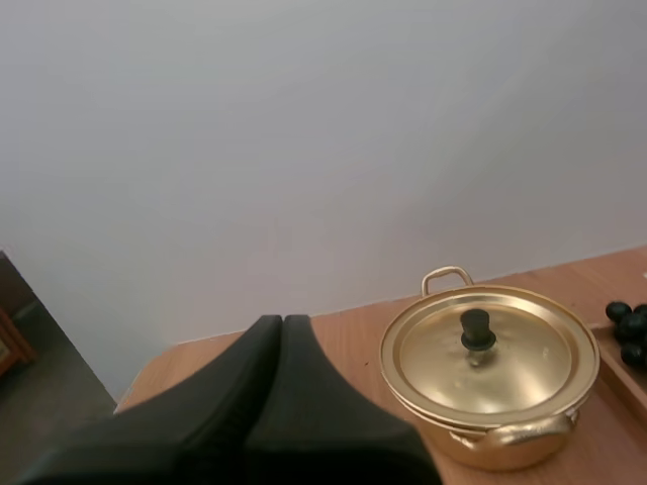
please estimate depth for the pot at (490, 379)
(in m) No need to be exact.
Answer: 0.29 metres
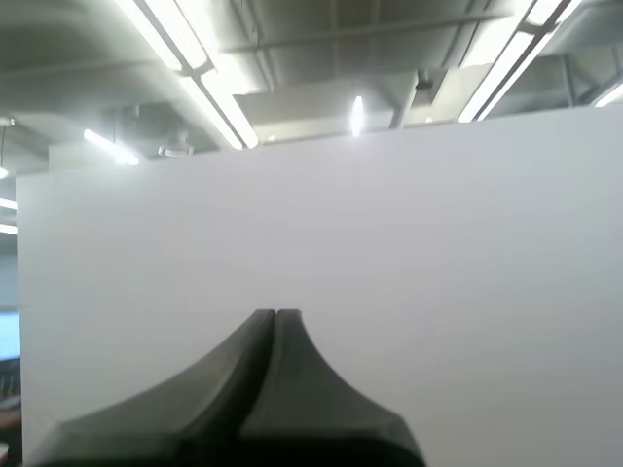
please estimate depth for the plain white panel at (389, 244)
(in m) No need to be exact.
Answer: 0.61 metres
